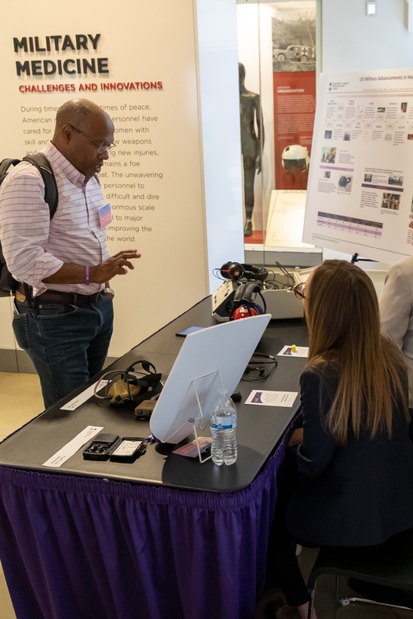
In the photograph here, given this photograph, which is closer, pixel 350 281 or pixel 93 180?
pixel 350 281

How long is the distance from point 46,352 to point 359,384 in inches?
60.0

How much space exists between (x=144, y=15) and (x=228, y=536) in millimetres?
3242

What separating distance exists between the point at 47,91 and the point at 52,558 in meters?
3.15

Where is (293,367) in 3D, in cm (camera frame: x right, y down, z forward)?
(33, 22, 281)

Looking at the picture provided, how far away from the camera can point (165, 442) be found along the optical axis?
86.0 inches

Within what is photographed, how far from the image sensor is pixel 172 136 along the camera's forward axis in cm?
431

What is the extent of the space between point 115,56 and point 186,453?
9.68 feet

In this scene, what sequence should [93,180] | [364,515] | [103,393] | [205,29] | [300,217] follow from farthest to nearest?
[300,217], [205,29], [93,180], [103,393], [364,515]

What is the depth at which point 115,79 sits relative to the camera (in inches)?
173

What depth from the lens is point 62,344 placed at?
10.2ft

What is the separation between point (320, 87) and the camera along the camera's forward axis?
160 inches

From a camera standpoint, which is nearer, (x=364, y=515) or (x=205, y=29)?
(x=364, y=515)

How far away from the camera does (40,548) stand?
2183 mm

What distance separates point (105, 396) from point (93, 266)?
0.73 meters

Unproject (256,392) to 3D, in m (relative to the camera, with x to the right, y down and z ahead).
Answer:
(0.18, 0.29, 2.58)

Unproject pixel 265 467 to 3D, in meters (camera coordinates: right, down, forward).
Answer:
(0.17, 0.44, 2.08)

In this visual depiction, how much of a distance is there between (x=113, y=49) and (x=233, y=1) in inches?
35.3

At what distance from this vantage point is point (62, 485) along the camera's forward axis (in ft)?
6.88

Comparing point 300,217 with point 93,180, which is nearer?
point 93,180

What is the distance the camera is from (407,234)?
3.72 metres

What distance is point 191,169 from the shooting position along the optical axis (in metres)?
4.32

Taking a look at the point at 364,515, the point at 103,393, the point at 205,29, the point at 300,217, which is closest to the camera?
the point at 364,515
